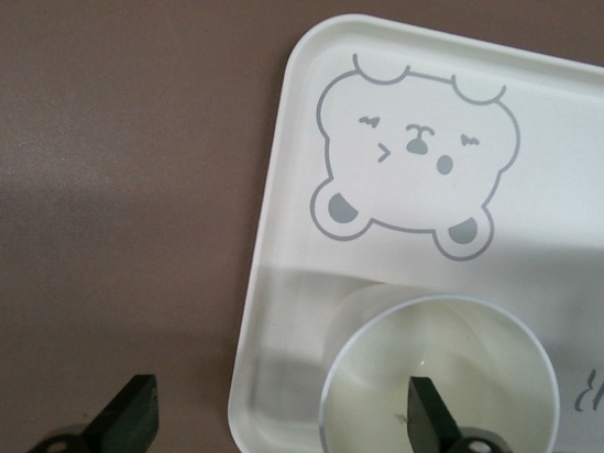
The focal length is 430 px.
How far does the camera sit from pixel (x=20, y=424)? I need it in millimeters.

207

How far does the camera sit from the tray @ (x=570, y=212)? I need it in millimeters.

216

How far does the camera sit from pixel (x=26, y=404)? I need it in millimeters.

207

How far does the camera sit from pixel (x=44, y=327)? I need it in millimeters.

207

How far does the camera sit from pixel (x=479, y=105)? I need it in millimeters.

212

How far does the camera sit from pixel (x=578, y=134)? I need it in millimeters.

215

